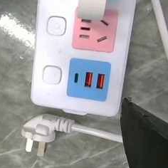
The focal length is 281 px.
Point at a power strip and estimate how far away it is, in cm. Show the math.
Location: (58, 49)
Endpoints: (38, 2), (134, 10)
Span in the image = sqrt((134 - 38)**2 + (10 - 2)**2) = 96 px
Actual span ~ 7.7 cm
Distance = focal length * actual span / span in the image = 281 * 7.7 / 96 = 22.5 cm
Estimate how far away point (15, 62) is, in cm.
28.1
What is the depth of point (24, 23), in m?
0.269
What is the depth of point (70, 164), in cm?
29.3
